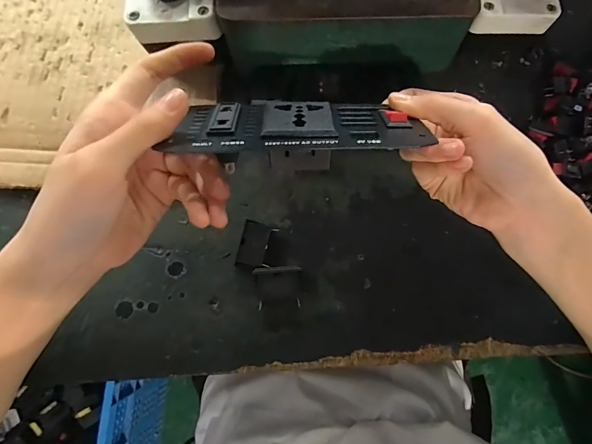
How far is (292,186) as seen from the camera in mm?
285

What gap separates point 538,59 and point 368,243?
0.753ft

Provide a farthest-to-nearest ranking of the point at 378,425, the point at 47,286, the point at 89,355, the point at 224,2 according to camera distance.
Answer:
the point at 378,425, the point at 89,355, the point at 224,2, the point at 47,286

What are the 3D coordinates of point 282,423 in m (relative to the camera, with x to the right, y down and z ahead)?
(-0.010, 0.191, 0.348)

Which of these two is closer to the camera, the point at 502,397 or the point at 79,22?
the point at 79,22

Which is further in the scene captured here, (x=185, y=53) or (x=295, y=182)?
(x=295, y=182)

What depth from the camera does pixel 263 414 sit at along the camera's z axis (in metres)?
0.36

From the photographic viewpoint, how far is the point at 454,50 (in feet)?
0.89

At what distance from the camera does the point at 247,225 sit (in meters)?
0.27

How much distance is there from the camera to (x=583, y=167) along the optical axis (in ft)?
0.83

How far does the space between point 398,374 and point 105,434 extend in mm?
577

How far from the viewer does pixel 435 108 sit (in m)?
0.19

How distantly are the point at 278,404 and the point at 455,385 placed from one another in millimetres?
192

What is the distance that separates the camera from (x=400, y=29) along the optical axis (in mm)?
251

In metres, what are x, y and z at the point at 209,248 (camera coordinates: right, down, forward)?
(-0.065, 0.019, 0.281)

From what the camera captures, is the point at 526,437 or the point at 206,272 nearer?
the point at 206,272

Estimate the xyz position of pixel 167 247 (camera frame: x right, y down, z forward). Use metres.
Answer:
(-0.097, 0.018, 0.283)

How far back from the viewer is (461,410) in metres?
0.37

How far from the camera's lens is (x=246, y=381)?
1.251 ft

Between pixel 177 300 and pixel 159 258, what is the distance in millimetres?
35

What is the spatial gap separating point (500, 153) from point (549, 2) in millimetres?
170

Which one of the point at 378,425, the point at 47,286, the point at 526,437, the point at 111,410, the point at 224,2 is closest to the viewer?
the point at 47,286

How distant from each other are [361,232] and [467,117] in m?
0.12
